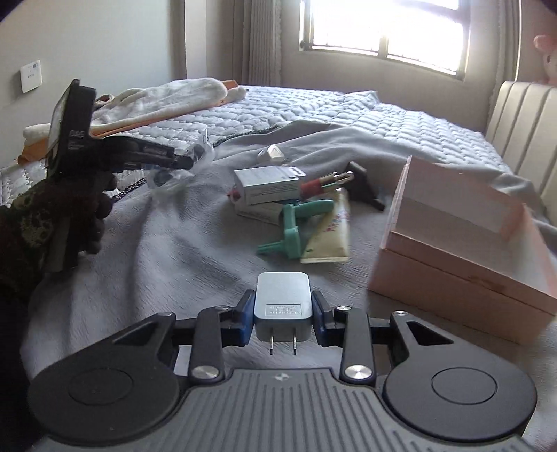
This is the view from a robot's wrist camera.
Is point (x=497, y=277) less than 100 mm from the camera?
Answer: Nope.
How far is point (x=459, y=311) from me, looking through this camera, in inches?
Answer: 7.3
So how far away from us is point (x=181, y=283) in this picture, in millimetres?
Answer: 226
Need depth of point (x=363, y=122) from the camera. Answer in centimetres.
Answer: 71.3
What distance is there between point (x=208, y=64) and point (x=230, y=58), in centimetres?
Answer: 32.1
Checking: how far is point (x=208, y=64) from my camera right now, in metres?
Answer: 1.800
